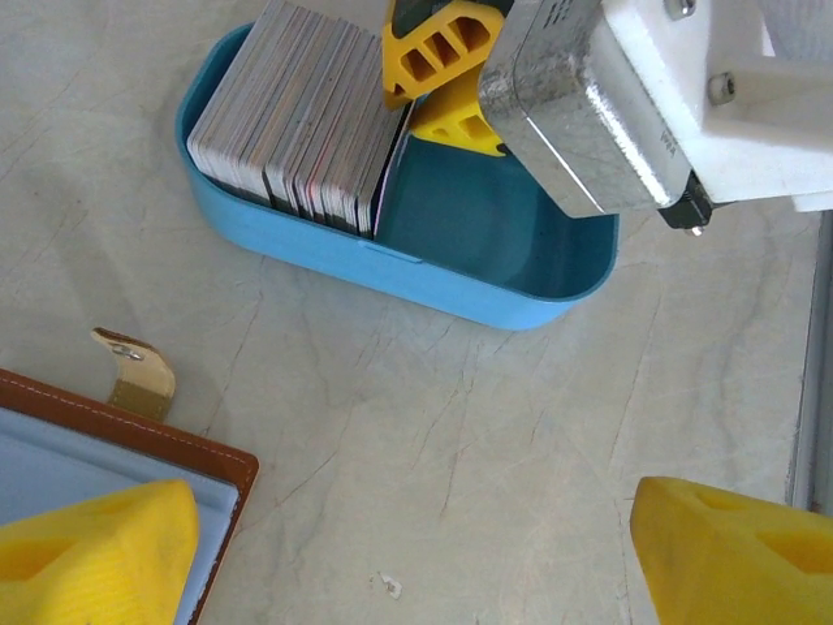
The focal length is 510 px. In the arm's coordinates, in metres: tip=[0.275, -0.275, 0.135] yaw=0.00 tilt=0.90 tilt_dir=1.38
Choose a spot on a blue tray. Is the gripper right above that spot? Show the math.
Blue tray: pixel (473, 244)
Spot straight below the gripper: (343, 526)
Offset right in the picture ≈ 0.058 m
Offset up in the picture ≈ 0.130 m
Picture right, in the arm's axes = (cos(yaw), sin(yaw)) = (cos(0.00), sin(0.00)) = (1.000, 0.000)
Picture up, in the arm's axes = (-sin(yaw), cos(yaw)) = (0.000, 1.000)
Move = offset right × picture right + offset up × picture up = 0.058 × (1.000, 0.000) + 0.130 × (0.000, 1.000) = (0.058, 0.130) m
New position = tip + move = (0.275, -0.275) + (0.058, 0.130) = (0.333, -0.145) m
Length of the move = √(0.058² + 0.130²) = 0.142 m
Lined up (within 0.02 m)? 0.142 ≥ 0.02, so no
